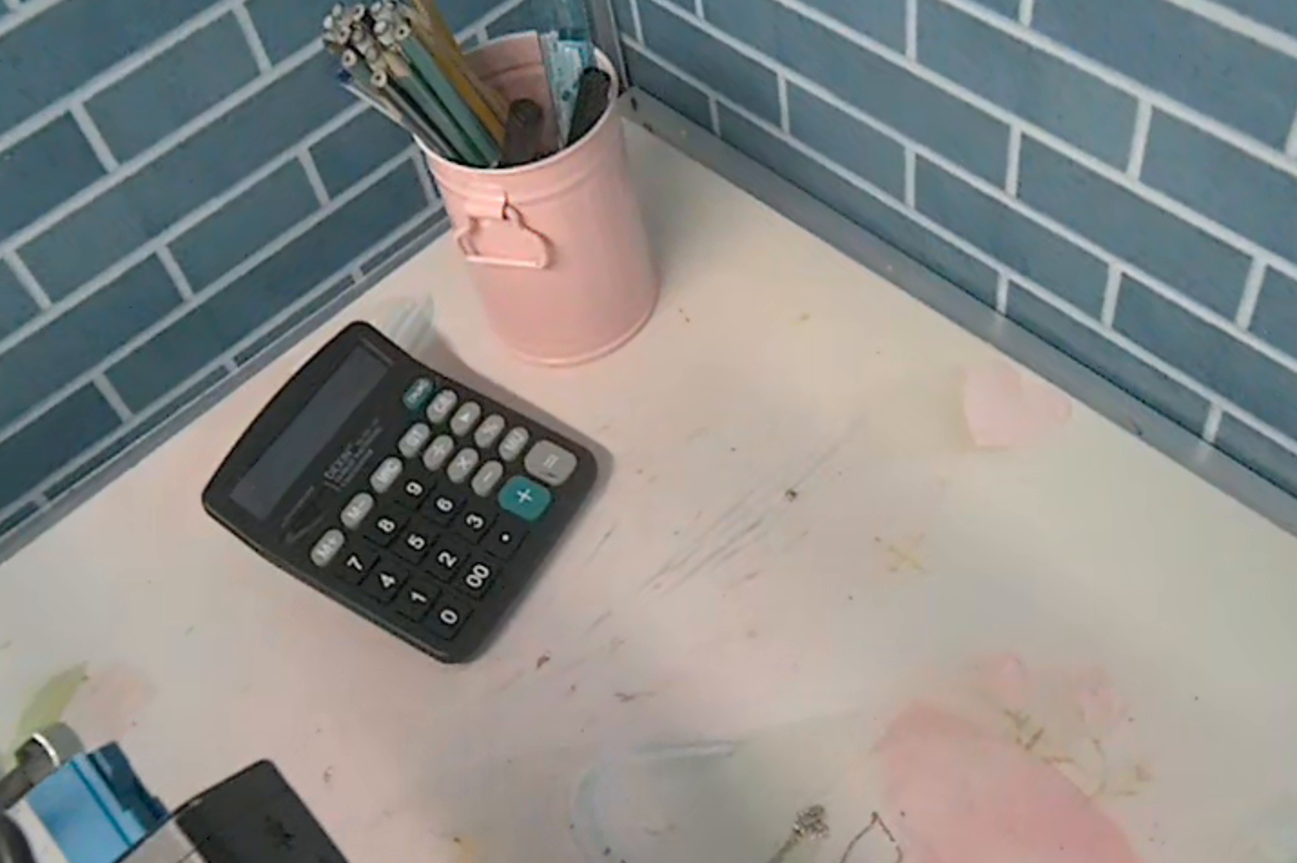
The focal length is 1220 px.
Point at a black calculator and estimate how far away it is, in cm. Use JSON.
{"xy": [403, 486], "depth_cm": 56.8}
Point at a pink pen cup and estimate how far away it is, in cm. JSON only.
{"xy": [548, 229], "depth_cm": 55.4}
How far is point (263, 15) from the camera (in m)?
0.620
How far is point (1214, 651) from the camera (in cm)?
50.2
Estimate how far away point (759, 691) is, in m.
0.519
